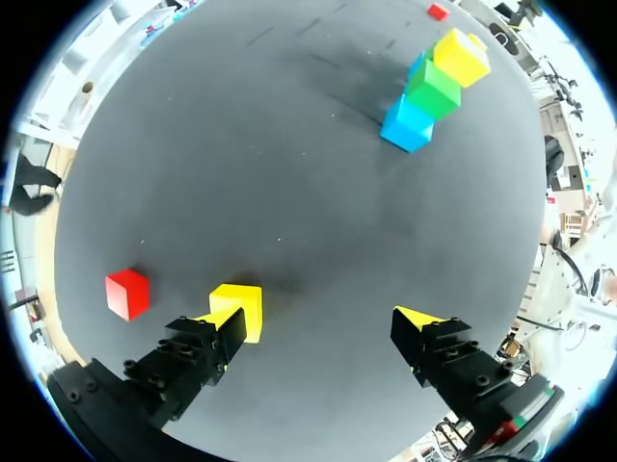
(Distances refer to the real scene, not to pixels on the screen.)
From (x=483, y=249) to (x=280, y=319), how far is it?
0.698 feet

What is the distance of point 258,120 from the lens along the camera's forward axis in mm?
130

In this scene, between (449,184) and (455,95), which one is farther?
(449,184)

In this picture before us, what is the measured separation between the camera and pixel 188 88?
117mm

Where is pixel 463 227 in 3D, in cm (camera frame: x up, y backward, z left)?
(0.7, -15.8, -13.9)

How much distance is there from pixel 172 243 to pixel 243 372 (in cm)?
12.2

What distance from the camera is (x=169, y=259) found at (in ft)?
0.412

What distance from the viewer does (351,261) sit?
5.70 inches

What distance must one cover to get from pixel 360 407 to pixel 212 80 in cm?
35.2

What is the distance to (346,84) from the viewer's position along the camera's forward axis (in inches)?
5.38

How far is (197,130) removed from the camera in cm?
12.3

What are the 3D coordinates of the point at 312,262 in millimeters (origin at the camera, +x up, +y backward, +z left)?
(-19, -141, 4)

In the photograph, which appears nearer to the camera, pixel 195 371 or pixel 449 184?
pixel 195 371

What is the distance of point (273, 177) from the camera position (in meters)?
0.134

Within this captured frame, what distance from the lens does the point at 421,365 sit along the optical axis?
0.064 meters

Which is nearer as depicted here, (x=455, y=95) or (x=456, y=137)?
(x=455, y=95)

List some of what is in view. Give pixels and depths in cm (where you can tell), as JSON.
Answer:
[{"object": "table", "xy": [288, 192], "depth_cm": 13.6}, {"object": "red cube", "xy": [128, 295]}]
